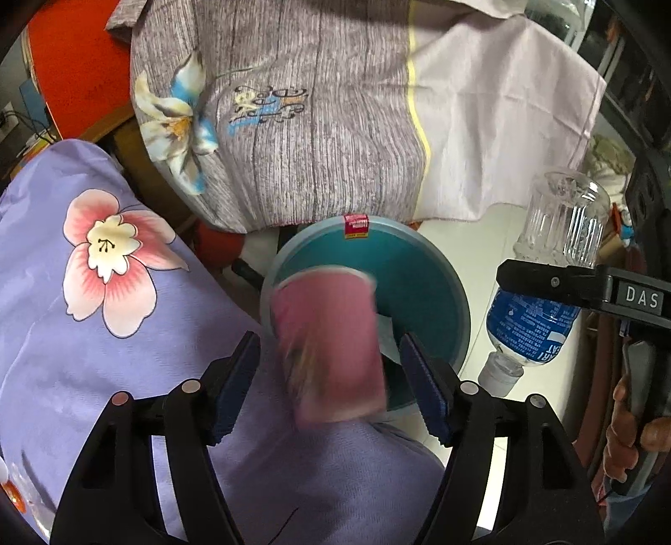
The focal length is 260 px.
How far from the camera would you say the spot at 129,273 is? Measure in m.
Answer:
0.159
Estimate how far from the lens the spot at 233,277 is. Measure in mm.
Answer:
721
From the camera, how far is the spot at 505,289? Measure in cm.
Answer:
12.3
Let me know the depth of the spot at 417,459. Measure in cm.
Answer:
14.8
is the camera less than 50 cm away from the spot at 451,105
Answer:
Yes
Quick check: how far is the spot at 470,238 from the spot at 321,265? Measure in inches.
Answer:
32.5
